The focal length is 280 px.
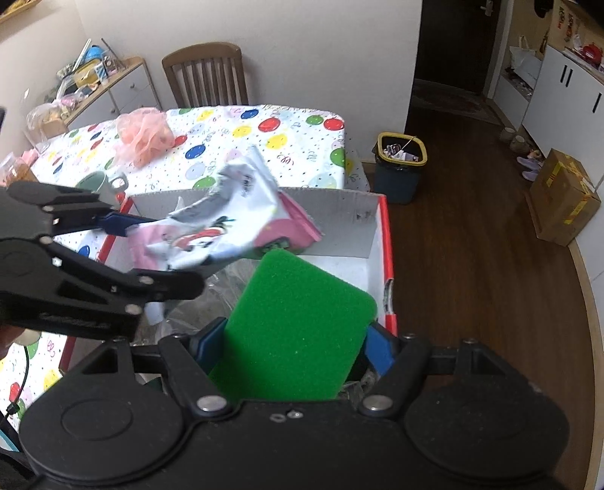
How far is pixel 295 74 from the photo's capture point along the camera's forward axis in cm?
106.0

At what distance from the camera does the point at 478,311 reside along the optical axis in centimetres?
99.4

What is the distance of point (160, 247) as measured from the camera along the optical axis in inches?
6.86

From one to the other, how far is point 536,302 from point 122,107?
2146 mm

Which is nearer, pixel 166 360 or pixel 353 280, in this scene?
pixel 166 360

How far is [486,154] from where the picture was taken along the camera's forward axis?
1561 millimetres

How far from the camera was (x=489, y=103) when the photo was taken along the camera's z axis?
76.48 inches

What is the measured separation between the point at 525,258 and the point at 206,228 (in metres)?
1.56

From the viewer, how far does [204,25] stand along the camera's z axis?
2.850 ft

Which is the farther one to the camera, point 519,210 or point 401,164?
point 519,210

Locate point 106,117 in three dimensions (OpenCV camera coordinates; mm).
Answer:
(-815, -600, 896)

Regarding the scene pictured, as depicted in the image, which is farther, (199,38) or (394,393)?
(199,38)

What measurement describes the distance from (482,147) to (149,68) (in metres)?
2.19

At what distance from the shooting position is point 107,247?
0.24 meters

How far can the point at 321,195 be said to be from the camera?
25.7 cm

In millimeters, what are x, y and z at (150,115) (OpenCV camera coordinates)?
(-278, -271, 437)

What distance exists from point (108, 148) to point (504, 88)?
292.5 centimetres

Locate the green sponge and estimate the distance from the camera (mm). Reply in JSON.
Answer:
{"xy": [298, 332], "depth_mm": 126}
